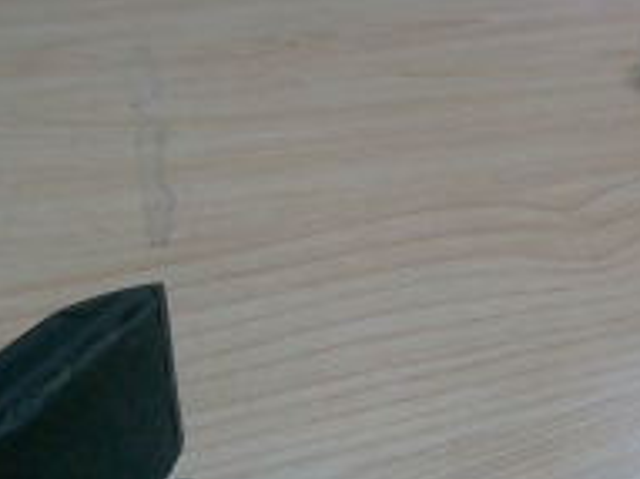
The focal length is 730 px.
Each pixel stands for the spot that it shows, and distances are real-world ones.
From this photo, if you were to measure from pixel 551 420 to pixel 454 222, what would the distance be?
8.0 cm

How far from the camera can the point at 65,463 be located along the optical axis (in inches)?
2.76

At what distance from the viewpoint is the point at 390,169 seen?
9.68 inches

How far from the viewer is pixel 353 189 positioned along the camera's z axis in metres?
0.237

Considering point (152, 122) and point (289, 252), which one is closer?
point (289, 252)

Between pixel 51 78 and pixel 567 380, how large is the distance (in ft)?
0.809

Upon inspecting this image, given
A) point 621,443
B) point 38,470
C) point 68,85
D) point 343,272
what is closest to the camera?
point 38,470

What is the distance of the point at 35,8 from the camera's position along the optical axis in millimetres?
394

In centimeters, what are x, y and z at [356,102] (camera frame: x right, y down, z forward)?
(1.6, -5.3, 28.8)

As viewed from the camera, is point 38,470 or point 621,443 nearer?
point 38,470

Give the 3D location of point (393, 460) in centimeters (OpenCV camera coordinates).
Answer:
(1.6, 4.6, 15.0)

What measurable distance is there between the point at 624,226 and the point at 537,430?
0.284 ft

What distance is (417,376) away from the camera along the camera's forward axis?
16.8cm

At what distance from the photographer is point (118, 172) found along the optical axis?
25.5 cm

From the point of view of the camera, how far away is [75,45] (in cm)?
35.0

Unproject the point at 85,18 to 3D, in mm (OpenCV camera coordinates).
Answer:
(-108, -104, 380)

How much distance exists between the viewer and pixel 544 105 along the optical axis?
0.278 m

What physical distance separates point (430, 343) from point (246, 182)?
95 millimetres

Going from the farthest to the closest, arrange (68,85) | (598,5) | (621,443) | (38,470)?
(598,5) > (68,85) > (621,443) > (38,470)

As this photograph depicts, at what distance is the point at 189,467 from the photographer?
0.507 feet

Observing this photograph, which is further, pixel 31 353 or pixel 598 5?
pixel 598 5

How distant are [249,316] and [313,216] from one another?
47 millimetres

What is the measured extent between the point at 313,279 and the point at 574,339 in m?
0.071
